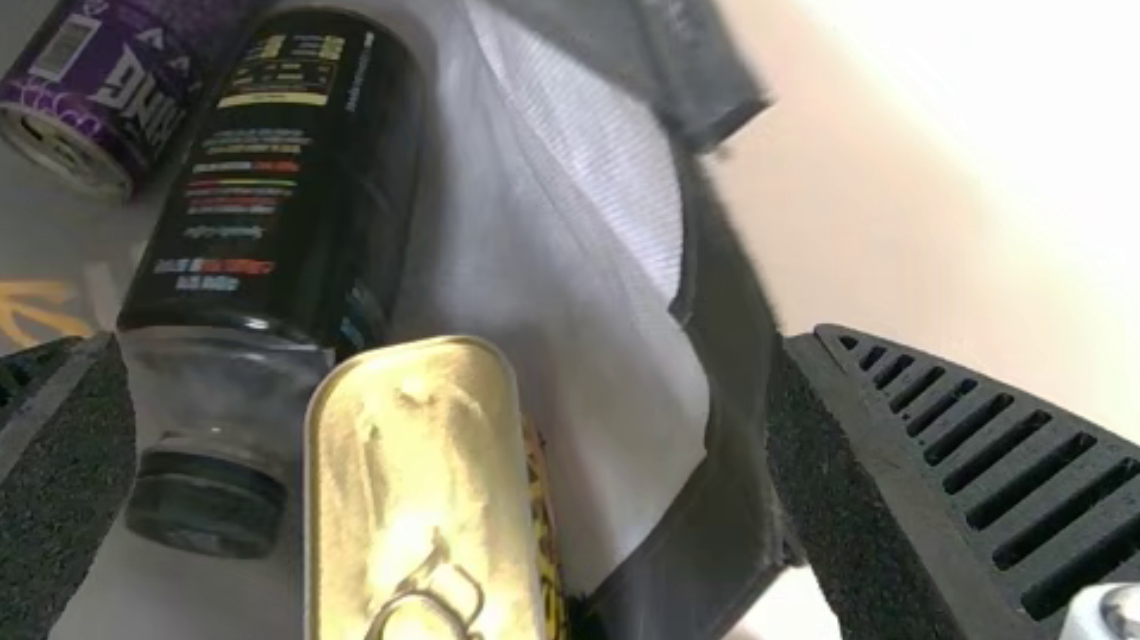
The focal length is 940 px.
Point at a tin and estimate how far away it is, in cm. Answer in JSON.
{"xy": [434, 548], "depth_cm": 21.8}
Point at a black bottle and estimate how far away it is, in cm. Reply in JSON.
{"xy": [267, 203], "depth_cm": 25.5}
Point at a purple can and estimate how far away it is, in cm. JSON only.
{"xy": [115, 84], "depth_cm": 30.5}
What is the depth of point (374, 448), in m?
0.232
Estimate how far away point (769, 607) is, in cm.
24.5
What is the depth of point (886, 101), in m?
0.312
